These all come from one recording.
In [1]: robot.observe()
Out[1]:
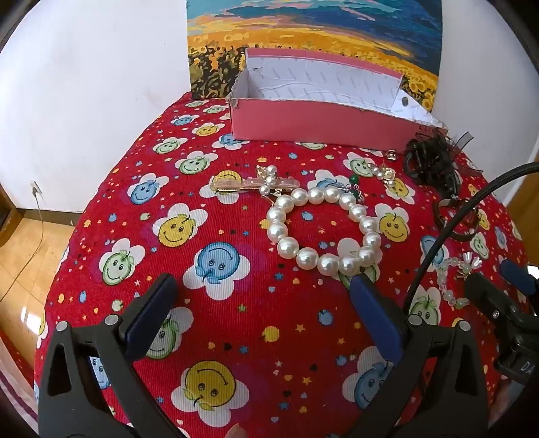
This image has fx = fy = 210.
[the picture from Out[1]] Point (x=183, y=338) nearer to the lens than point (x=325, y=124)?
Yes.

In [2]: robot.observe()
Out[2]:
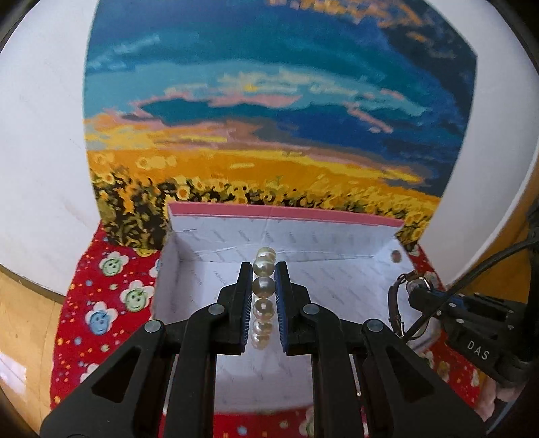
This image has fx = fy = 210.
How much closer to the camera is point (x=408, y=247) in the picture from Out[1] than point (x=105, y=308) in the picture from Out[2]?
3 centimetres.

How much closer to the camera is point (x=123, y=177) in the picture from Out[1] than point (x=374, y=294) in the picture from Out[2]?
5 centimetres.

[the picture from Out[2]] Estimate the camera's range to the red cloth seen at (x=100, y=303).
~16 centimetres.

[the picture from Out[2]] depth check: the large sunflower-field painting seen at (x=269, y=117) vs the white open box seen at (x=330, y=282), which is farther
The white open box.

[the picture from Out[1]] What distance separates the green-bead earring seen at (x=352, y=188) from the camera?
~17 centimetres.

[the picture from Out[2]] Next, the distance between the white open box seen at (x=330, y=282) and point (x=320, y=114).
~20 centimetres.

